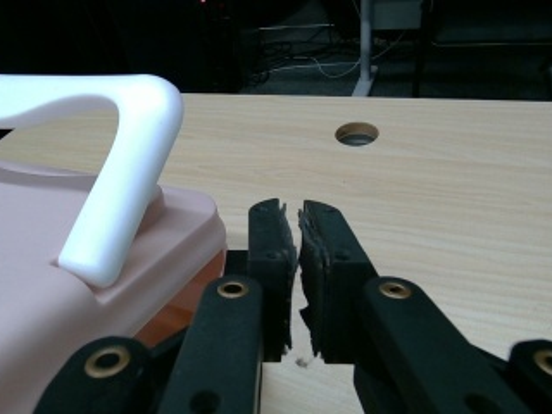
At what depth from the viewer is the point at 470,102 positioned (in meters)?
0.46

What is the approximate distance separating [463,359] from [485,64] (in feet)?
6.69

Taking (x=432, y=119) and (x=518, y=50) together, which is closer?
(x=432, y=119)

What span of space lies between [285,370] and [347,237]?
20.3 centimetres

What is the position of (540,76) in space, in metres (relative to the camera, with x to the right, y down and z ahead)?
(1.103, -0.545, 1.609)

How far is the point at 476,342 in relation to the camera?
257mm

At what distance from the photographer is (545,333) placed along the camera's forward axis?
25.5 cm

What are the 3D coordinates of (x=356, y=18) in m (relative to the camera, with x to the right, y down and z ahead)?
(0.406, -0.963, 1.921)

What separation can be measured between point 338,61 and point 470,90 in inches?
25.79

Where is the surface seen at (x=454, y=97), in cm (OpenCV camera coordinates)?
(74.1, -45.7, 159.2)

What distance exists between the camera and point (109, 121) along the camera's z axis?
21.98 inches

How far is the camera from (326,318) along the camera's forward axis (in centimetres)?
7.8

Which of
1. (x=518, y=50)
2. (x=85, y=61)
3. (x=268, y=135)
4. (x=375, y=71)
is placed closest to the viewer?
(x=268, y=135)

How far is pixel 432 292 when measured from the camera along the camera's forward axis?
0.29 m

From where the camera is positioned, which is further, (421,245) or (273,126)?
(273,126)

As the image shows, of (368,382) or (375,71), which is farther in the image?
(375,71)

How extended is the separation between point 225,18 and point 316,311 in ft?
6.12

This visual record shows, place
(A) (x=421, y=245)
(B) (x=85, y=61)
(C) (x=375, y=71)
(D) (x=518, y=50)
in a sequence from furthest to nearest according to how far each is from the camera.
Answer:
(C) (x=375, y=71), (B) (x=85, y=61), (D) (x=518, y=50), (A) (x=421, y=245)

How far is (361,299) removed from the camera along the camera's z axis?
0.236 ft

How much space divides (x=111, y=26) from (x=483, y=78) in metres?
1.58

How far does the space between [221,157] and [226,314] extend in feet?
1.30

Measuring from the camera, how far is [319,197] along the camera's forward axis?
0.38 m

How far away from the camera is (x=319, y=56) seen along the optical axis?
6.669 feet
